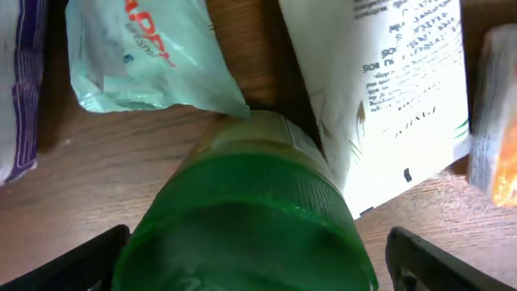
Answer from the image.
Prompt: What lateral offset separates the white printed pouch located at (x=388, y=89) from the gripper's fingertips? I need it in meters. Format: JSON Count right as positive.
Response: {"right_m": 0.044}

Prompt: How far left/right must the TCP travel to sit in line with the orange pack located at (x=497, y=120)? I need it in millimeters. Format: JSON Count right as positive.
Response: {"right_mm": 102}

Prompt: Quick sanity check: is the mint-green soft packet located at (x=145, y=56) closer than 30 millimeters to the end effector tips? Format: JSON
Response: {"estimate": false}

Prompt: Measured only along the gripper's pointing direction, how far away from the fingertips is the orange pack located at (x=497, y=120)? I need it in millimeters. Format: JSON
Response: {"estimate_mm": 33}

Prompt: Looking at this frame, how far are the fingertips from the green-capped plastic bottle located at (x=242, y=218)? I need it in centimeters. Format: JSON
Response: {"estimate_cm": 4.2}

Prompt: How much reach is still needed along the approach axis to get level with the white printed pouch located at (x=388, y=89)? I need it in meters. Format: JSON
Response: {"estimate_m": 0.015}

